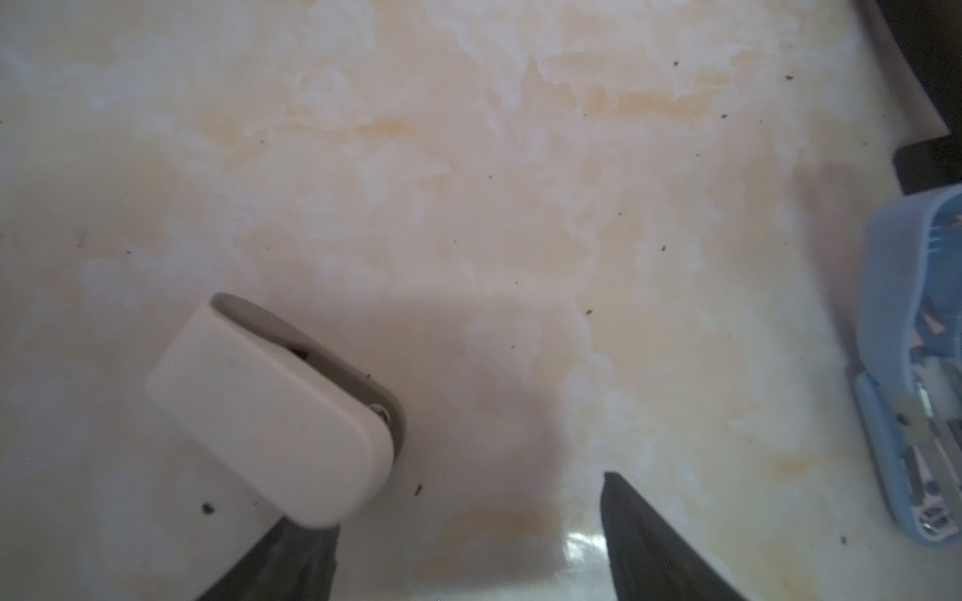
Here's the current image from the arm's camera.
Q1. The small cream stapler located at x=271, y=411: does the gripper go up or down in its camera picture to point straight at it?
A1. Move up in the image.

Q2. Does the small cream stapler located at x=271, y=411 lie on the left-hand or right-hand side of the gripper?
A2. Looks like left.

